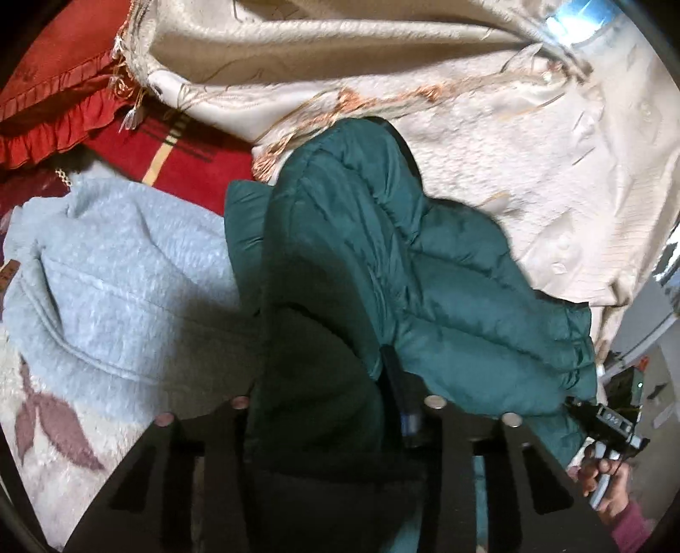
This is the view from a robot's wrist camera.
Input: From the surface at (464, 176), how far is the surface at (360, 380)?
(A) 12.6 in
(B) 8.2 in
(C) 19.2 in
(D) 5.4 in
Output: (B) 8.2 in
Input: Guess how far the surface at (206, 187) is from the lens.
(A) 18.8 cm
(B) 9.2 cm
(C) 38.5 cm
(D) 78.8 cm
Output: (A) 18.8 cm
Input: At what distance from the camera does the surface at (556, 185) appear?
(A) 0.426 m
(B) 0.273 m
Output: (B) 0.273 m
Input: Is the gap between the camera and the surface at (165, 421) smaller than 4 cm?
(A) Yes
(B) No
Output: (B) No
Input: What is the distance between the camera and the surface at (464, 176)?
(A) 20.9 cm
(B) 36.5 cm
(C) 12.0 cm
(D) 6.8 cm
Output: (A) 20.9 cm
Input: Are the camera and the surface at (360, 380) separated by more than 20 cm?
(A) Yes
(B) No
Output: (B) No
